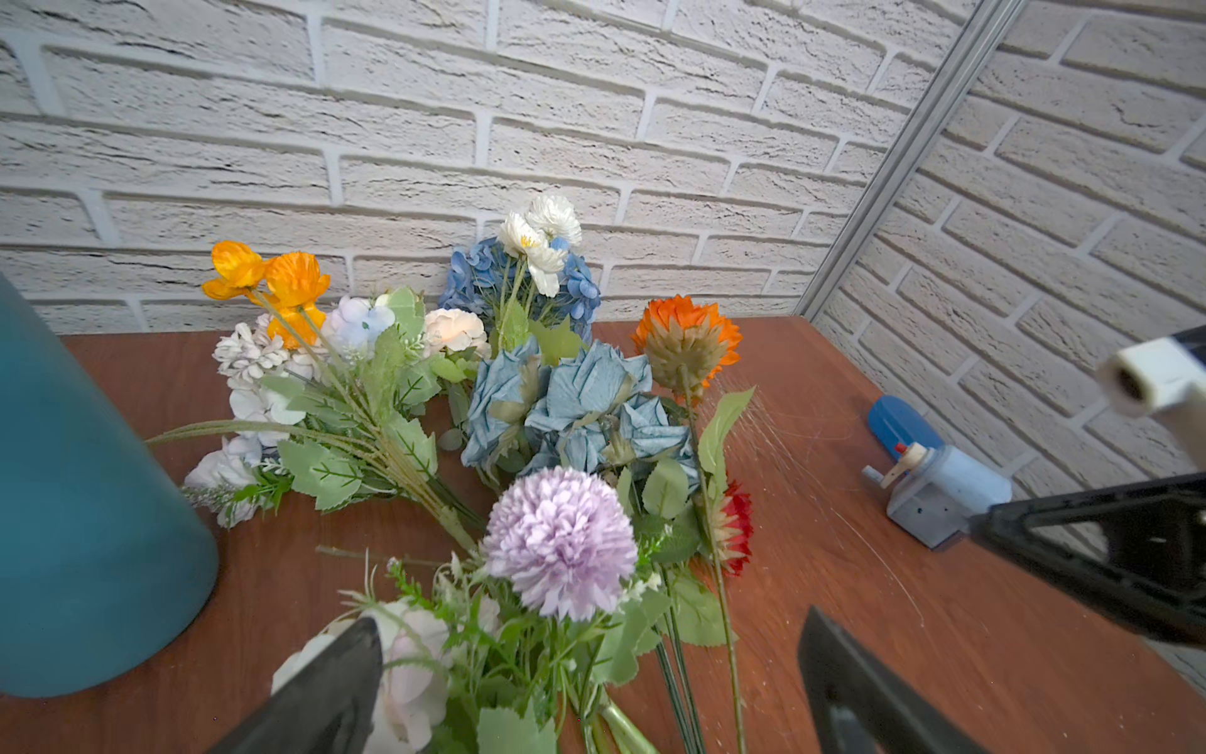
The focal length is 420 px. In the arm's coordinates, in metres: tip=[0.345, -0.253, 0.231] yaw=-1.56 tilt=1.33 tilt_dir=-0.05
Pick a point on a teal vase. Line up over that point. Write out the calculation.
Teal vase: at (107, 543)
Going straight down, the gripper lands at: (535, 737)
Gap right in the picture: about -0.198 m
Gap up in the picture: about 0.065 m
Picture right, in the arm's axes = (cos(yaw), sin(yaw)) = (cos(-1.56), sin(-1.56)) = (0.011, -1.000)
Picture up, in the arm's axes = (-sin(yaw), cos(yaw)) = (1.000, 0.011)
Move = gap right * picture right + gap up * picture up = -0.198 * (0.011, -1.000) + 0.065 * (1.000, 0.011) = (0.063, 0.199) m
New position = tip + move = (0.345, -0.253) + (0.063, 0.199) = (0.408, -0.054) m
Distance to move = sqrt(0.063^2 + 0.199^2) = 0.209 m
Already lined up (within 0.02 m)? 0.209 >= 0.02, so no
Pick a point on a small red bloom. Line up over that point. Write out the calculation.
Small red bloom: at (730, 519)
Going straight down, the gripper lands at: (535, 737)
Gap right in the picture: about 0.147 m
Gap up in the picture: about 0.146 m
Picture right, in the arm's axes = (cos(yaw), sin(yaw)) = (cos(-1.56), sin(-1.56)) = (0.011, -1.000)
Picture up, in the arm's axes = (-sin(yaw), cos(yaw)) = (1.000, 0.011)
Move = gap right * picture right + gap up * picture up = 0.147 * (0.011, -1.000) + 0.146 * (1.000, 0.011) = (0.148, -0.145) m
New position = tip + move = (0.345, -0.253) + (0.148, -0.145) = (0.493, -0.398) m
Distance to move = sqrt(0.148^2 + (-0.145)^2) = 0.207 m
Already lined up (within 0.02 m)? 0.207 >= 0.02, so no
